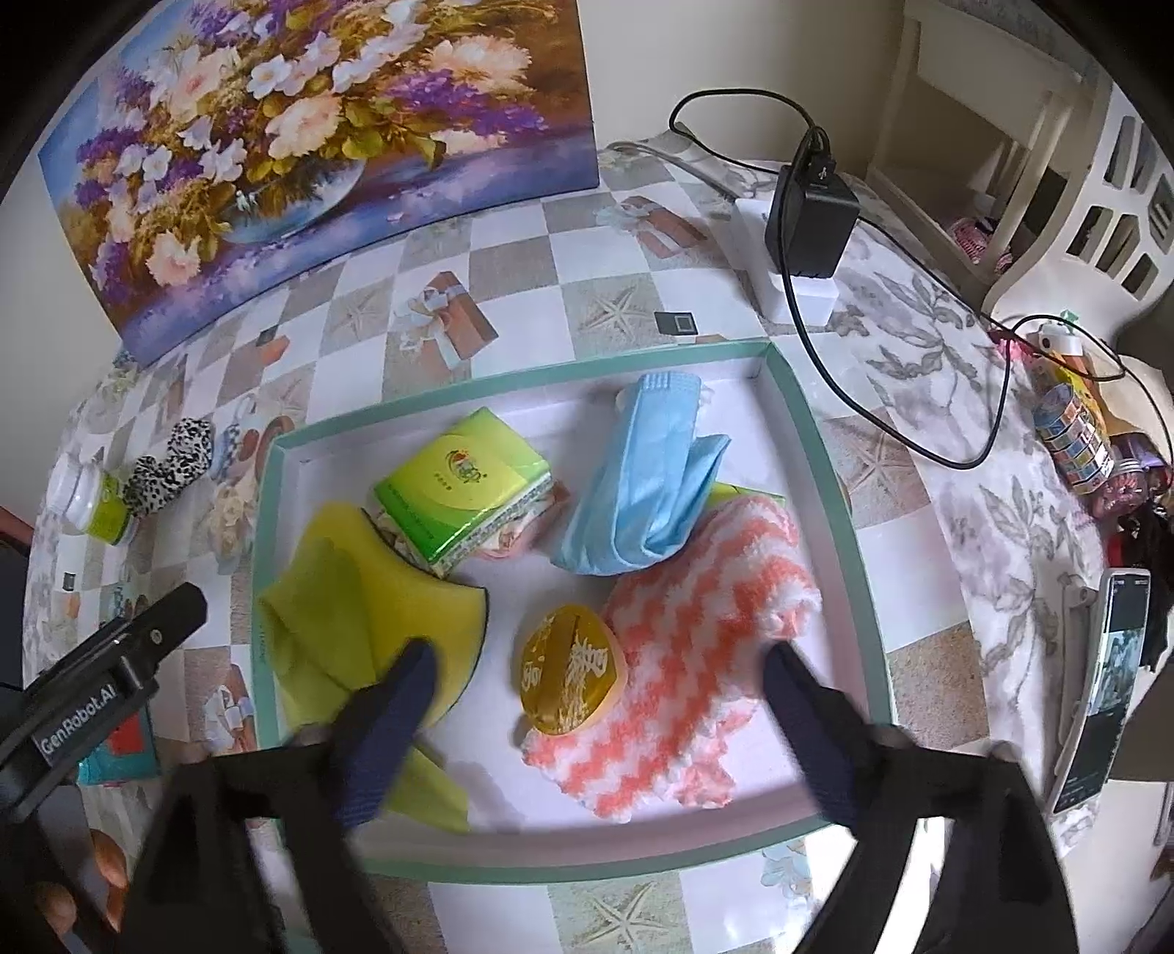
In the real world, how wide is the blue cloth at (x=637, y=511)? Answer in centimeters. Reply in plain English.
=> Side to side, the width of the blue cloth at (x=637, y=511) is about 4.0 centimeters.
Find the real distance, not the image one, between the tray at (x=532, y=836) and the orange-and-white fluffy towel at (x=690, y=621). Answer in centimeters. Reply in plain English.
=> The straight-line distance between the tray at (x=532, y=836) and the orange-and-white fluffy towel at (x=690, y=621) is 13.1 centimeters.
